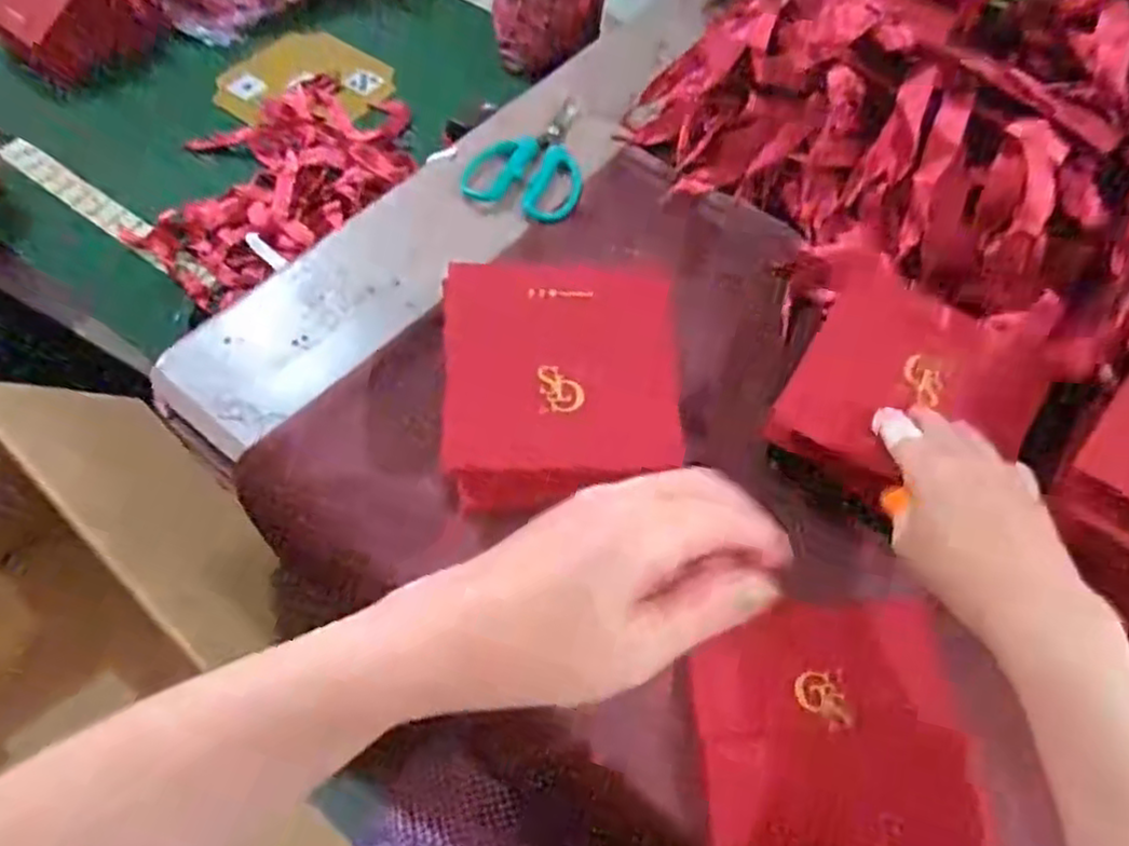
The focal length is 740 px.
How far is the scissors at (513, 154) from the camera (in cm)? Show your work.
Edges: (566, 98), (566, 217)
Physical span across the line of sight ≈ 9.7 cm
Span in the image = 217 − 98 = 119 px
Distance = focal length × physical span ÷ span in the image = 740 × 9.7 ÷ 119 = 60.3 cm
